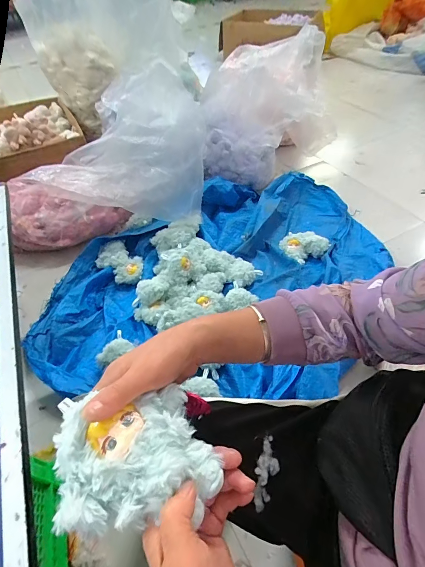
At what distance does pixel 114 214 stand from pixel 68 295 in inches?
15.61

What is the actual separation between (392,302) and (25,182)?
4.235ft

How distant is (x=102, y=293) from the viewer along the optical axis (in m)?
1.106

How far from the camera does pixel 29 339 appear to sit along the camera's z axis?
1.005 metres

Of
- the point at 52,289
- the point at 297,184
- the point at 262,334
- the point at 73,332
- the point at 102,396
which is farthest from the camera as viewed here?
the point at 297,184

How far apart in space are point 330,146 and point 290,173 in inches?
14.65

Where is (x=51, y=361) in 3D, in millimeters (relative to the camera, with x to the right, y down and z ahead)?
(-481, 234, 958)

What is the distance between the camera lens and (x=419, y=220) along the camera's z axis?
135.2 cm

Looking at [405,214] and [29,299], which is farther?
[405,214]

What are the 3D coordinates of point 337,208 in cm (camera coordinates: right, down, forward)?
(52.1, -31.2, 132.6)

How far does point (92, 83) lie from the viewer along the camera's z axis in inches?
54.40

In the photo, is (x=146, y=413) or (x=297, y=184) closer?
(x=146, y=413)

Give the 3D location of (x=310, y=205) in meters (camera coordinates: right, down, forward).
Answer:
(0.409, -0.327, 1.329)

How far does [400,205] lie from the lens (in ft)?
4.550

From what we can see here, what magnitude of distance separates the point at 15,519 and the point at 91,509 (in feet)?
0.348

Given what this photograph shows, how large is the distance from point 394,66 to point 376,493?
8.001ft

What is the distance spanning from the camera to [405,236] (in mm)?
1270

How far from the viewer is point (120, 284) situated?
3.684 feet

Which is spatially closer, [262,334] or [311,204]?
[262,334]

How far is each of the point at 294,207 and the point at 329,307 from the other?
1025mm

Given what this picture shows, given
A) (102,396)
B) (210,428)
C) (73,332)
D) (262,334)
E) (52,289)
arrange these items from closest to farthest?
(102,396) < (262,334) < (210,428) < (73,332) < (52,289)

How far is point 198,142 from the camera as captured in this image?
1147mm

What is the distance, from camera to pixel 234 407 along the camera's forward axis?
0.421 meters
